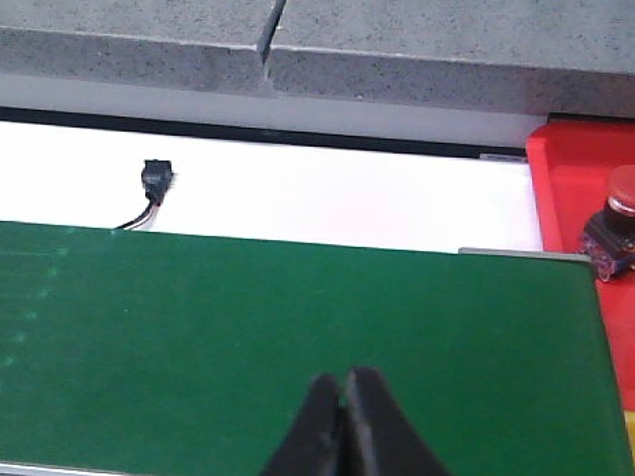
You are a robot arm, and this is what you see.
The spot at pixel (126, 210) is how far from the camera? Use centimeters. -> 52.0 cm
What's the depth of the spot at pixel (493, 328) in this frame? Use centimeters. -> 35.4 cm
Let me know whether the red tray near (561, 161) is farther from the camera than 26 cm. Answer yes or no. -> yes
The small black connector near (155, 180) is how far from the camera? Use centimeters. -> 52.3 cm
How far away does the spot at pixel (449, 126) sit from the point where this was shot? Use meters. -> 0.547 m
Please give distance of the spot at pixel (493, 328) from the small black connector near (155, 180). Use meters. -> 0.289 m
